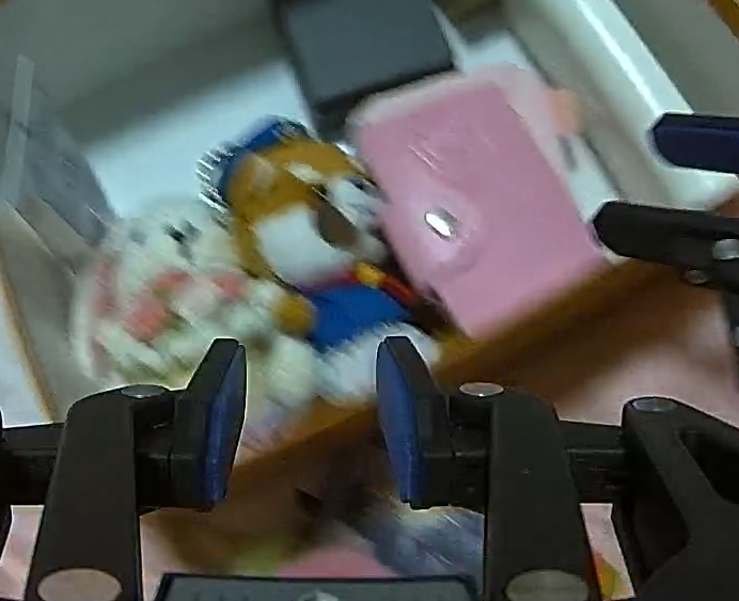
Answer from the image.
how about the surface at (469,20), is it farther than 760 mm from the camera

no

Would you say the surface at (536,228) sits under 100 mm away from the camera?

no

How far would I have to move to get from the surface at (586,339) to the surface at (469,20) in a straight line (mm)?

165

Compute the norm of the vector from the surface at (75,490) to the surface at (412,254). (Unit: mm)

221

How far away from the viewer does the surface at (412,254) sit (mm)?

292

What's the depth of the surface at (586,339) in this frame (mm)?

323

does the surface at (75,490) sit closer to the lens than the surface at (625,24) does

yes

